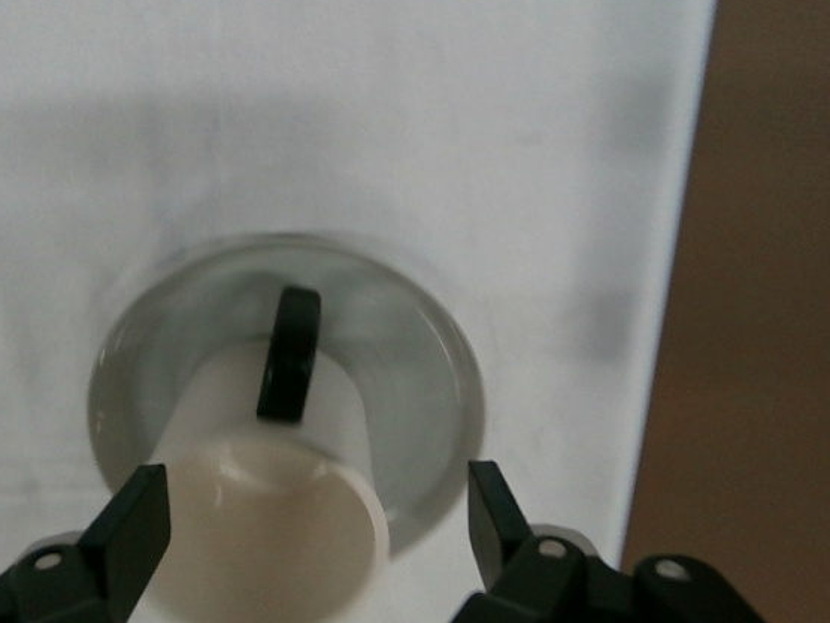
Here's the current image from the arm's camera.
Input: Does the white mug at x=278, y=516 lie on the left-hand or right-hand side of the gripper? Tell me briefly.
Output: To grasp the white mug at x=278, y=516, the jaws have to slide left.
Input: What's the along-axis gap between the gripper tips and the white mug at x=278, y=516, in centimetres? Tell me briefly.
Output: The gripper's remaining advance to be level with the white mug at x=278, y=516 is 8.3 centimetres.
